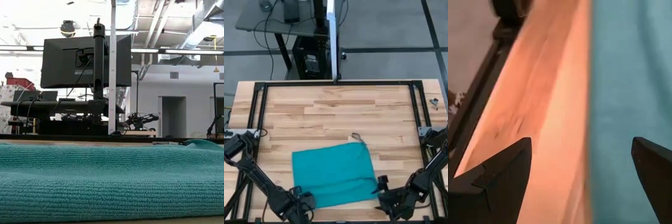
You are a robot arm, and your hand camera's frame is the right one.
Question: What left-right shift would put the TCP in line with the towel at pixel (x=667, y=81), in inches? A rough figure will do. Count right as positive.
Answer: 3

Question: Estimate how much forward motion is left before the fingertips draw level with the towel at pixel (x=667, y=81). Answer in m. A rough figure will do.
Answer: 0.09

